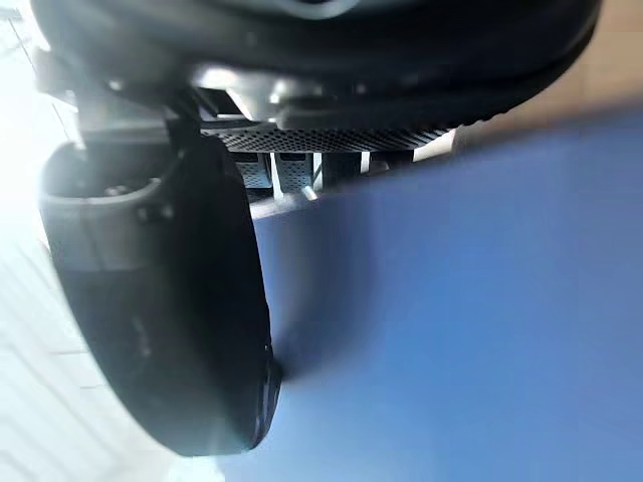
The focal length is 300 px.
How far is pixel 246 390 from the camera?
66 mm

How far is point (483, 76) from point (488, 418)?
6.9 centimetres

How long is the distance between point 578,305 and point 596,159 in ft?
0.074

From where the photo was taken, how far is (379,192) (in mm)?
62

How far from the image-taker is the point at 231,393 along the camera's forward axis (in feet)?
0.207

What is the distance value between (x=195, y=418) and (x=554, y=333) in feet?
0.232

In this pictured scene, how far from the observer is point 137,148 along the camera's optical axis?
0.150 ft

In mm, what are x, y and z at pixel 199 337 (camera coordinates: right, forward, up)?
(-23, 54, -17)

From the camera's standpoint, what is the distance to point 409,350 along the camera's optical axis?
69 mm

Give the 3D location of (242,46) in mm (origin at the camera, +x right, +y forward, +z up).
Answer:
(-12, 44, 28)

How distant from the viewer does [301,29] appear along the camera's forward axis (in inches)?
1.71

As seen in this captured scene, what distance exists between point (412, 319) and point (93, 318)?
0.059 meters

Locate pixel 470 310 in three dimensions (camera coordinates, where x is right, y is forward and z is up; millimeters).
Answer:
(27, 57, -12)

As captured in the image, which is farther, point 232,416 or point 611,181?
point 232,416

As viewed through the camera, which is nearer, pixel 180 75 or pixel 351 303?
pixel 180 75

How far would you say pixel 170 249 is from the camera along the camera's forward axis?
48 mm

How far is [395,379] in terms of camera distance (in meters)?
0.078

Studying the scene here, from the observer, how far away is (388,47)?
0.045 m

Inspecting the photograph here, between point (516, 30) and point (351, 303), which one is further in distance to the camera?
point (351, 303)

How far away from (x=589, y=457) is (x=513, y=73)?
2.87 inches

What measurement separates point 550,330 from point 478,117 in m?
0.042
